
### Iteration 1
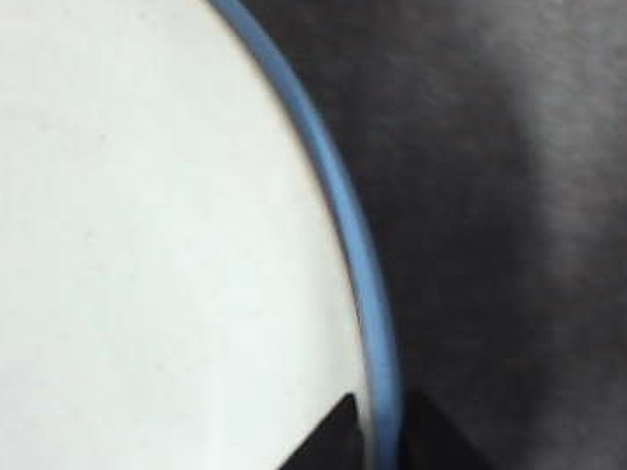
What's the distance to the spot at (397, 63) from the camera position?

roughly 16.1 centimeters

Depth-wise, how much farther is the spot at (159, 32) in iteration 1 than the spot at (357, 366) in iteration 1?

roughly 2.7 centimeters

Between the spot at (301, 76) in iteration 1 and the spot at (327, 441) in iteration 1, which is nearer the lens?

the spot at (327, 441) in iteration 1


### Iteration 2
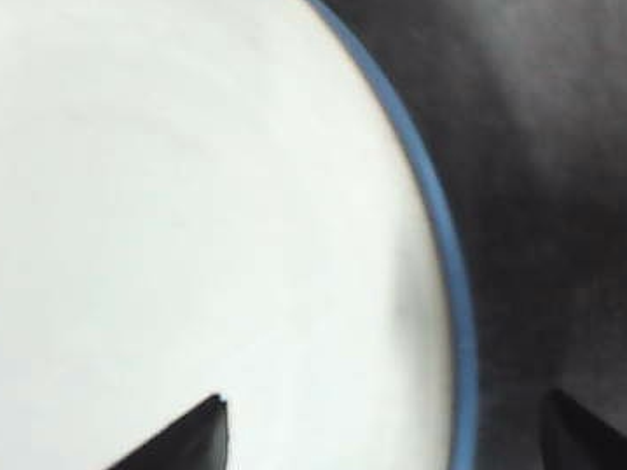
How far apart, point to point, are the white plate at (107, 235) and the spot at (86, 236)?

roughly 0.7 centimeters

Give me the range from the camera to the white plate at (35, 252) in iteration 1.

roughly 16.0 centimeters

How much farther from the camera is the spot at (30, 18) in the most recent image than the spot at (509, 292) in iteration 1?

5.5 centimeters

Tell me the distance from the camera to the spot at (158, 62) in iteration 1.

roughly 14.1 centimeters

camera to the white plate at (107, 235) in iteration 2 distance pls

roughly 19.4 centimeters

